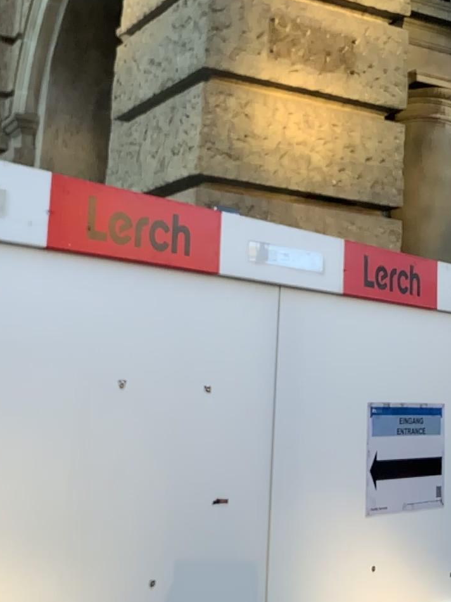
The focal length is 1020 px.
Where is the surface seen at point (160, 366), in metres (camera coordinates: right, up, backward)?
(-0.14, -0.14, -2.22)

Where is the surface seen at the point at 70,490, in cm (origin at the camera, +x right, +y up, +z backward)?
(-30, -36, -203)

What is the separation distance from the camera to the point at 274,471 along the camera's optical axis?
251 cm

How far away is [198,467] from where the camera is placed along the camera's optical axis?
7.58ft

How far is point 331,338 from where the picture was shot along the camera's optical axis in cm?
268

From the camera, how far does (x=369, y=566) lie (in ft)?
9.20

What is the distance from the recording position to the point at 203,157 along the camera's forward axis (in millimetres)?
4651

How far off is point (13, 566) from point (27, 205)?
2.16ft

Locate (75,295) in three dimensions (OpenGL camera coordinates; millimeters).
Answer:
(-297, 12, -2039)

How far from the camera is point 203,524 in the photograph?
2.32 metres

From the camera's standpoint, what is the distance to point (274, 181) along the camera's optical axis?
15.6ft

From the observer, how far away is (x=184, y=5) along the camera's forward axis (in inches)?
191

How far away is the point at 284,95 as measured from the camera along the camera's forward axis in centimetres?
479
